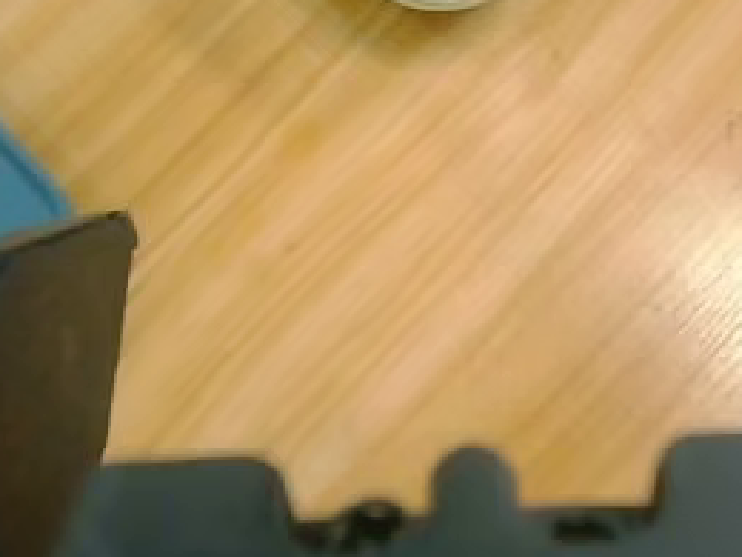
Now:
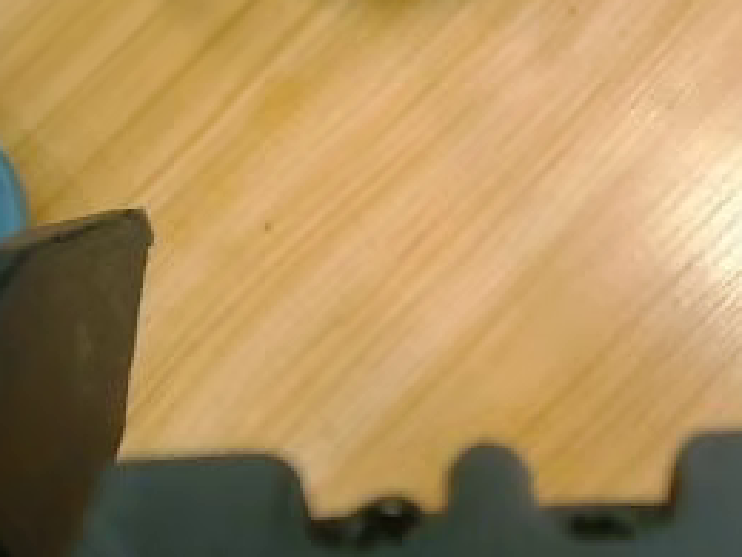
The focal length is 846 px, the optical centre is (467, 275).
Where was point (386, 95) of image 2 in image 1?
[394, 133]
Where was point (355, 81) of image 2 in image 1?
[366, 121]
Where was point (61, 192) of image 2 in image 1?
hidden
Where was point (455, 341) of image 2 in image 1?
[460, 347]
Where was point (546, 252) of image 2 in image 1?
[540, 265]
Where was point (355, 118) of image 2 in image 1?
[367, 153]
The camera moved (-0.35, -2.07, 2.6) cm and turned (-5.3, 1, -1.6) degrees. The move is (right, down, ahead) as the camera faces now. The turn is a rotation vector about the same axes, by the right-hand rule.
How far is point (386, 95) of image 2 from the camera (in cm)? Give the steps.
Same point in image 1: (394, 133)
Lens distortion: small
With the camera's turn undone = (394, 133) rotated by (5.3, -1, 1.6) degrees = (383, 48)
Parallax in y = 48 - 95 = -47 px
Pixels from centre = 48 - 275 = -227 px
Depth = (focal length * move down - pixels from centre * move ahead) / parallax = (846 * (-2.07) - (-227) * 2.6) / (-47) = (-1751.22 - (-590.2)) / (-47) = -1161.02 / (-47) = 24.7 cm
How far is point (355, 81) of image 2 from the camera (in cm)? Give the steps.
Same point in image 1: (366, 121)
Lens distortion: small
With the camera's turn undone = (366, 121) rotated by (5.3, -1, 1.6) degrees = (354, 35)
Parallax in y = 35 - 81 = -46 px
Pixels from centre = 35 - 275 = -240 px
Depth = (focal length * move down - pixels from centre * move ahead) / parallax = (846 * (-2.07) - (-240) * 2.6) / (-46) = (-1751.22 - (-624)) / (-46) = -1127.22 / (-46) = 24.5 cm
